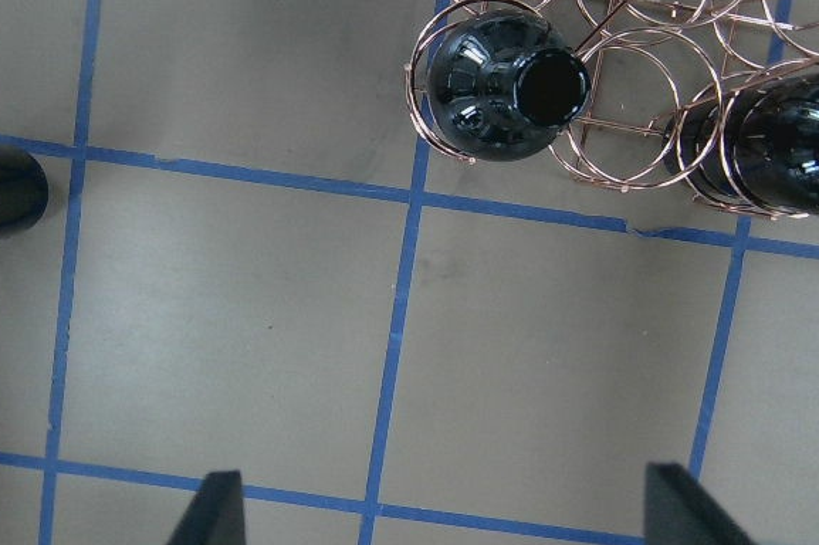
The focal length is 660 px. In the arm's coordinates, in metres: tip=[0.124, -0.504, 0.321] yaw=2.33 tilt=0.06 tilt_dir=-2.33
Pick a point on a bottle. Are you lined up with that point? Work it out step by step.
Bottle: at (508, 83)
Going straight down, the gripper lands at: (410, 296)
Error right in the picture ≈ 0.030 m
Error up in the picture ≈ 0.108 m
Picture right, in the arm's axes = (cos(yaw), sin(yaw)) = (cos(2.33), sin(2.33)) = (-0.688, 0.725)
Picture up, in the arm's axes = (-sin(yaw), cos(yaw)) = (-0.725, -0.688)
Move = error right × picture right + error up × picture up = 0.030 × (-0.688, 0.725) + 0.108 × (-0.725, -0.688) = (-0.099, -0.053) m
Target = tip + move = (0.124, -0.504) + (-0.099, -0.053) = (0.025, -0.557) m
Distance to move = √((-0.099)² + (-0.053)²) = 0.112 m
Lined up (within 0.02 m)? 0.112 ≥ 0.02, so no
